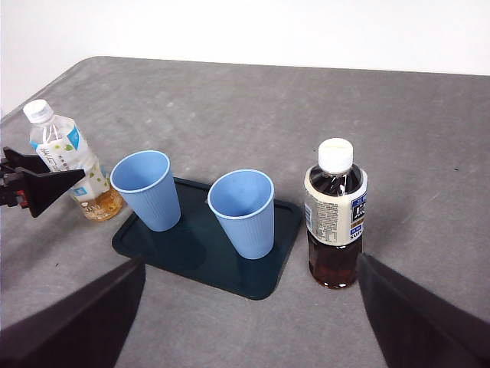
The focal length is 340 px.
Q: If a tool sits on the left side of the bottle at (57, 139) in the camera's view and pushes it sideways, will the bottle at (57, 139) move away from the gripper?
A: no
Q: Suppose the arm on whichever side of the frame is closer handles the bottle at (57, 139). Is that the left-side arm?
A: yes
